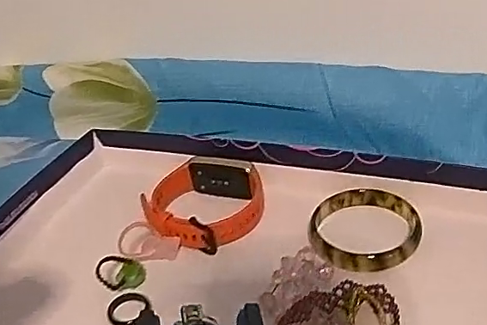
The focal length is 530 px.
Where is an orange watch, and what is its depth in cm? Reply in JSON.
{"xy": [208, 177], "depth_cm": 32.3}
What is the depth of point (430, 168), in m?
0.272
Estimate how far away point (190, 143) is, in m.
0.341
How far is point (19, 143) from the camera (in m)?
0.456
